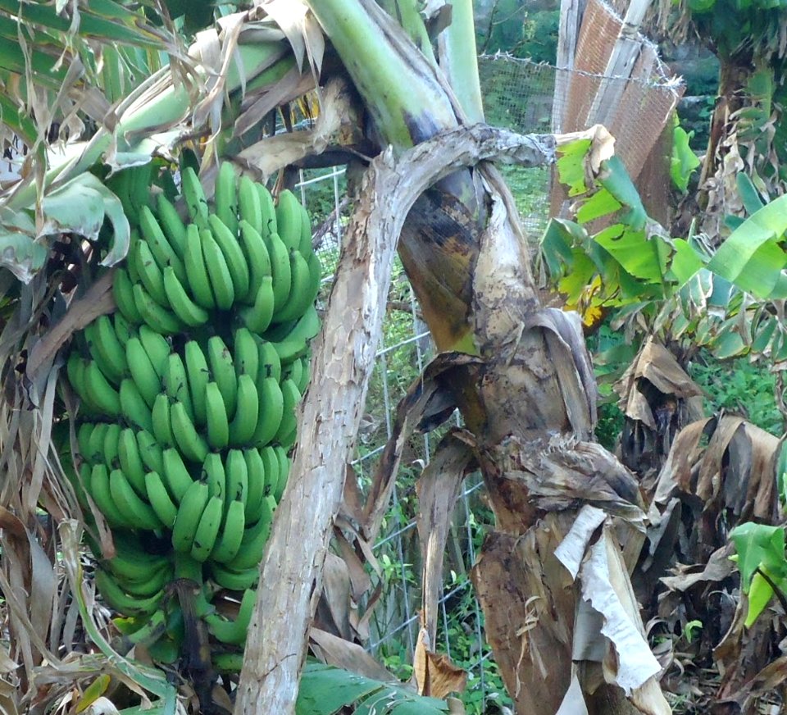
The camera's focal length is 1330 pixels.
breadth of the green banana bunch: 0.37m.
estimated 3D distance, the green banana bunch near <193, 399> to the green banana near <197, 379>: 0.04m.
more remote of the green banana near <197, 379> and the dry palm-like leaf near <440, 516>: The dry palm-like leaf.
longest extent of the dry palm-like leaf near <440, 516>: 0.50m.
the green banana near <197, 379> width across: 0.03m.
